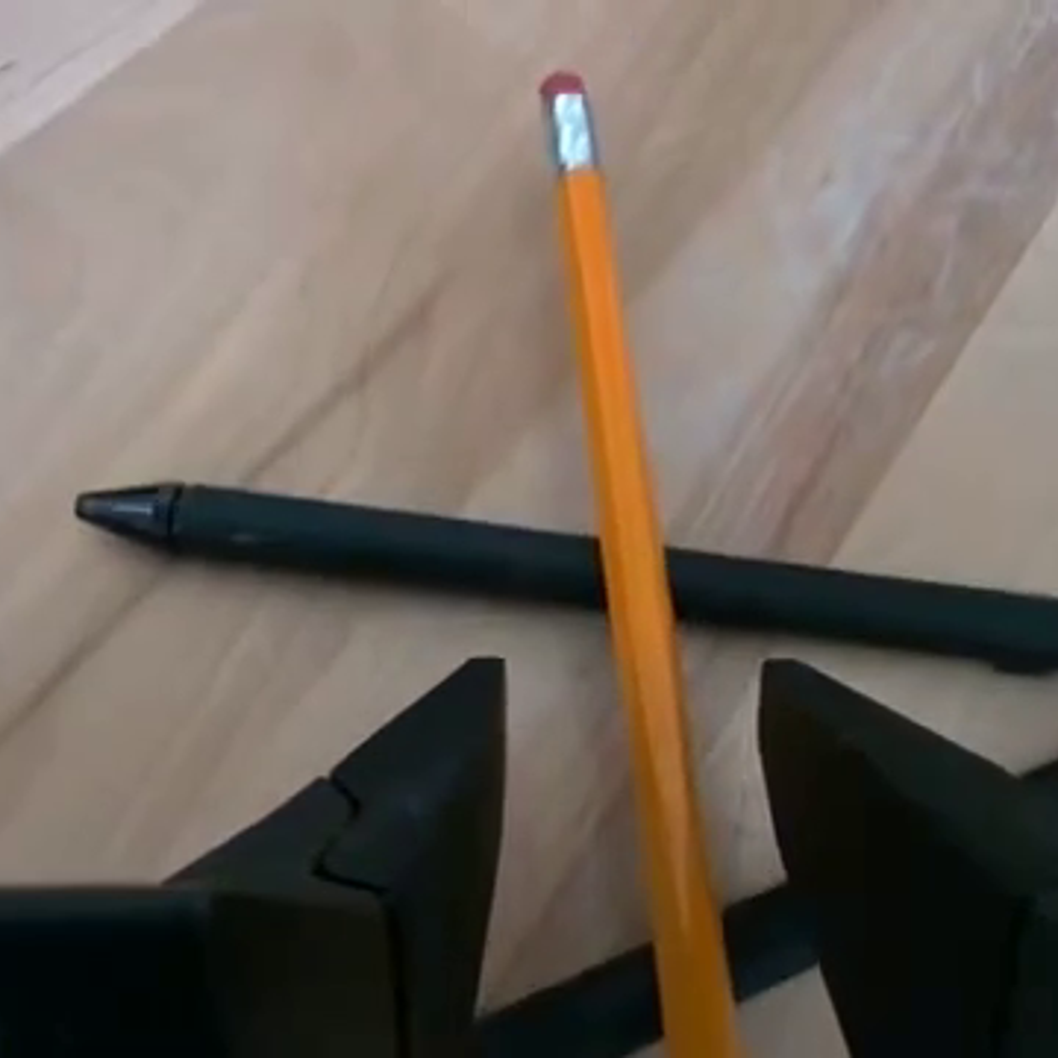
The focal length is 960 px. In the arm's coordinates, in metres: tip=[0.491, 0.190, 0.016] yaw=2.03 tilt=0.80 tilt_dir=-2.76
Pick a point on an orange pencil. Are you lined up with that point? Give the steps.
Orange pencil: at (689, 938)
Going straight down, the gripper lands at: (631, 697)
Gap right in the image ≈ 0.005 m
Gap up in the image ≈ -0.026 m
Image right, in the arm's axes = (cos(yaw), sin(yaw)) = (cos(2.03), sin(2.03)) = (-0.443, 0.896)
Image up, in the arm's axes = (-sin(yaw), cos(yaw)) = (-0.896, -0.443)
Move = gap right · image right + gap up · image up = 0.005 · (-0.443, 0.896) + (-0.026) · (-0.896, -0.443) = (0.021, 0.016) m
Target = tip + move = (0.491, 0.190) + (0.021, 0.016) = (0.512, 0.206) m
Distance to move = √(0.021² + 0.016²) = 0.026 m
Lined up (within 0.02 m)? 0.026 ≥ 0.02, so no
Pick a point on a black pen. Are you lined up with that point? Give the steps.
Black pen: at (1035, 633)
Going straight down, the gripper lands at: (631, 697)
Gap right in the image ≈ 0.056 m
Gap up in the image ≈ 0.011 m
Image right, in the arm's axes = (cos(yaw), sin(yaw)) = (cos(2.03), sin(2.03)) = (-0.443, 0.896)
Image up, in the arm's axes = (-sin(yaw), cos(yaw)) = (-0.896, -0.443)
Move = gap right · image right + gap up · image up = 0.056 · (-0.443, 0.896) + 0.011 · (-0.896, -0.443) = (-0.035, 0.045) m
Target = tip + move = (0.491, 0.190) + (-0.035, 0.045) = (0.456, 0.235) m
Distance to move = √((-0.035)² + 0.045²) = 0.057 m
Lined up (within 0.02 m)? 0.057 ≥ 0.02, so no
